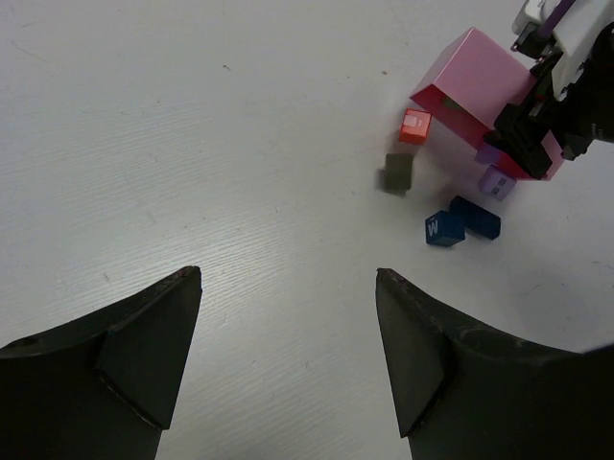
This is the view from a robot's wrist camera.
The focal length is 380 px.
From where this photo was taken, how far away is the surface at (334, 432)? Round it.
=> The camera sees the surface at (334, 432) at a depth of 0.33 meters.
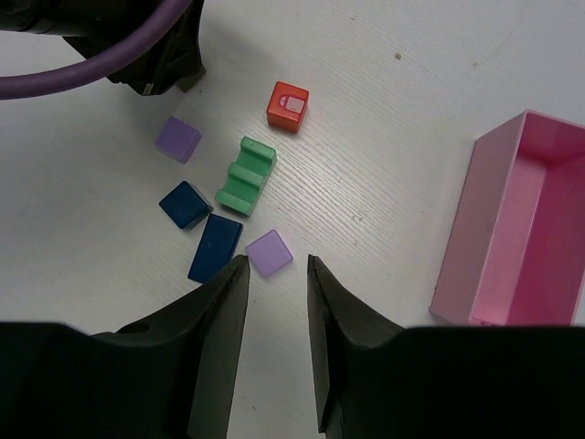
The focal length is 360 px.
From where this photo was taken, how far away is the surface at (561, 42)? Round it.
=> The camera sees the surface at (561, 42) at a depth of 0.34 meters.
